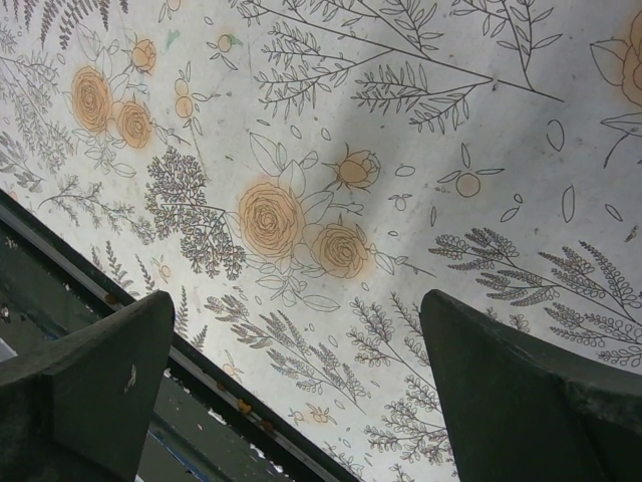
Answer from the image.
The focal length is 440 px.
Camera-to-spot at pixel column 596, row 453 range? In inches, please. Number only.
2.5
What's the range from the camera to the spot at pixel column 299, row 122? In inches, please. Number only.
7.8
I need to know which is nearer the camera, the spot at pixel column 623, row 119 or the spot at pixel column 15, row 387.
spot at pixel column 15, row 387
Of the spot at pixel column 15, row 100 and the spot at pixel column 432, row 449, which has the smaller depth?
spot at pixel column 432, row 449
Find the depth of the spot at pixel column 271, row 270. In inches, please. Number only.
9.0
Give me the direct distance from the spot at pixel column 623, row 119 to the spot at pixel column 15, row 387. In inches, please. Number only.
7.0
